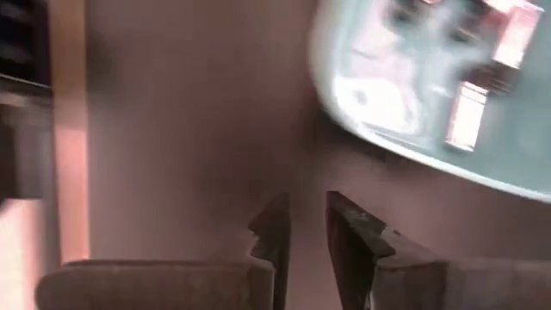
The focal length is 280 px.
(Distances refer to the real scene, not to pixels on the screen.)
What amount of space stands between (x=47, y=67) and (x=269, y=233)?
147mm

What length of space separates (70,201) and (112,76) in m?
0.073

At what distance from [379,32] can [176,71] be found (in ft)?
0.356

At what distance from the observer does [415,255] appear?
61mm

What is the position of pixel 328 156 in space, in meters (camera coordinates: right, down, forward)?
(0.026, 0.000, 0.149)

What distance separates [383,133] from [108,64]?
15.3 centimetres

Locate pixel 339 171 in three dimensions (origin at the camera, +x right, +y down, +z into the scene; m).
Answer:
(0.032, 0.008, 0.149)

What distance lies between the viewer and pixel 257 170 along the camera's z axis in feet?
0.494

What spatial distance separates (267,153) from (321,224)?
4.8 centimetres

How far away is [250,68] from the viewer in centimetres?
14.9

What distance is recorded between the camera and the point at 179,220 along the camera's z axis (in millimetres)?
152

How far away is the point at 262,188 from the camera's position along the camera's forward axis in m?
0.151

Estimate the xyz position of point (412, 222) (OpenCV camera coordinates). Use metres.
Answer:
(0.071, 0.035, 0.149)

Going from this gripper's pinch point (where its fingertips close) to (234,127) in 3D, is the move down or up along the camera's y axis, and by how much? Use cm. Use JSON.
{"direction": "up", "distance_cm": 3.5}

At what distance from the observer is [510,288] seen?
0.115 ft

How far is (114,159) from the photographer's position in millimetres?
152

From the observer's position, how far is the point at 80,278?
0.035m

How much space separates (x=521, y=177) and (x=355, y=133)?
90 millimetres

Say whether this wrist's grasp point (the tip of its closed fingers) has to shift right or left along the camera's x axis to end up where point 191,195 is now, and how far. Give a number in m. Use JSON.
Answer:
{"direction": "left", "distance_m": 0.058}

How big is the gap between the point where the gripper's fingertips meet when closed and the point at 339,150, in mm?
50

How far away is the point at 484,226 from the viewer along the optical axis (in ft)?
0.485

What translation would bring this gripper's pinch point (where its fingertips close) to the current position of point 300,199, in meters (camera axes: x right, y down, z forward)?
(0.001, 0.004, 0.041)
